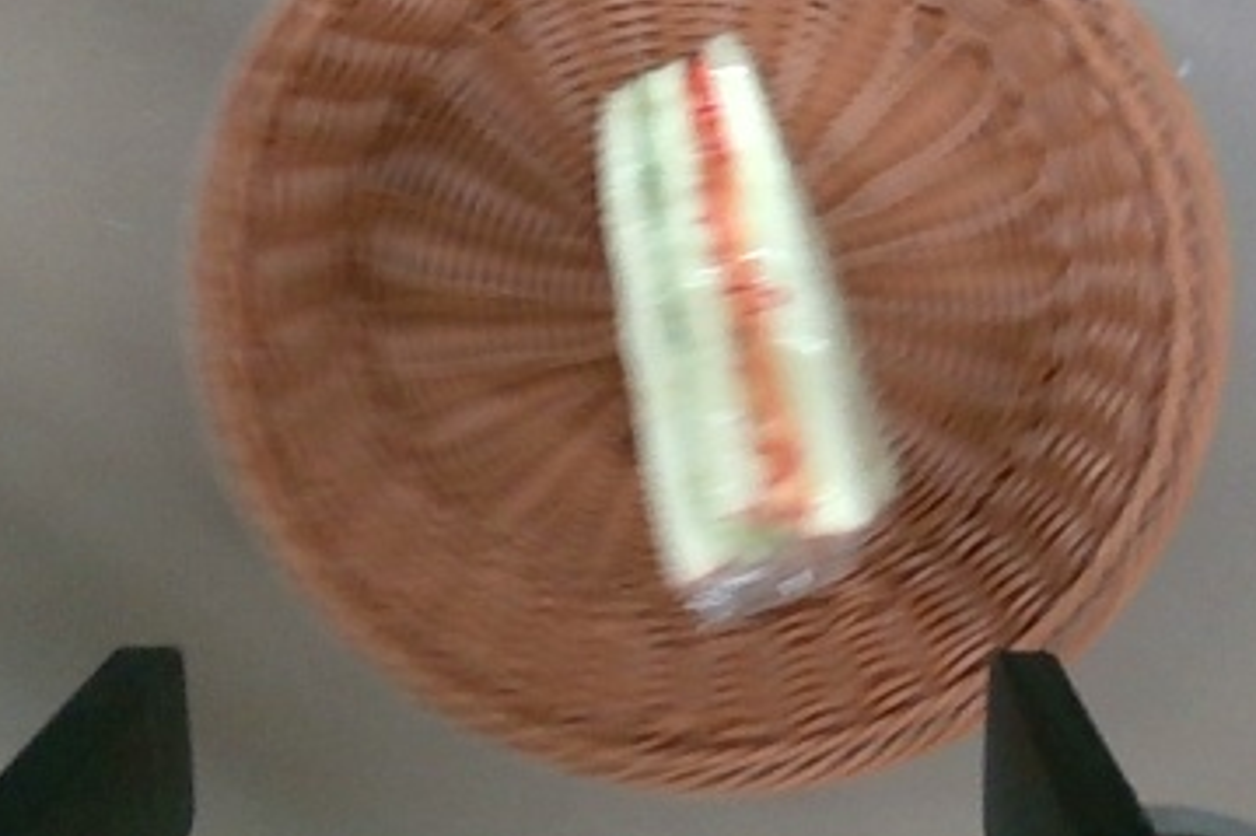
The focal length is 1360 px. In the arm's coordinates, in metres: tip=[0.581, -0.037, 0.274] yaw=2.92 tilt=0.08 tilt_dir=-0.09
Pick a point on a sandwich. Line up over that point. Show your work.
Sandwich: pixel (739, 323)
Going straight down, the gripper lands at: (702, 320)
Offset right in the image: about 0.009 m
Offset up in the image: about -0.001 m
Image right, in the arm's axes = (cos(yaw), sin(yaw)) = (cos(2.92), sin(2.92)) = (-0.976, 0.220)
Image up, in the arm's axes = (-sin(yaw), cos(yaw)) = (-0.220, -0.976)
Move = offset right * image right + offset up * image up = 0.009 * (-0.976, 0.220) + (-0.001) * (-0.220, -0.976) = (-0.009, 0.003) m
Goal = tip + move = (0.581, -0.037) + (-0.009, 0.003) = (0.572, -0.034) m
Distance to move = sqrt((-0.009)^2 + 0.003^2) = 0.009 m
Lined up before moving (within 0.02 m)? 0.009 < 0.02, so yes
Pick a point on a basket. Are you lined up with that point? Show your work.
Basket: pixel (393, 113)
Going straight down, the gripper lands at: (702, 320)
Offset right in the image: about -0.099 m
Offset up in the image: about 0.044 m
Image right, in the arm's axes = (cos(yaw), sin(yaw)) = (cos(2.92), sin(2.92)) = (-0.976, 0.220)
Image up, in the arm's axes = (-sin(yaw), cos(yaw)) = (-0.220, -0.976)
Move = offset right * image right + offset up * image up = -0.099 * (-0.976, 0.220) + 0.044 * (-0.220, -0.976) = (0.087, -0.065) m
Goal = tip + move = (0.581, -0.037) + (0.087, -0.065) = (0.668, -0.102) m
Distance to move = sqrt(0.087^2 + (-0.065)^2) = 0.109 m
Lined up (within 0.02 m)? 0.109 >= 0.02, so no
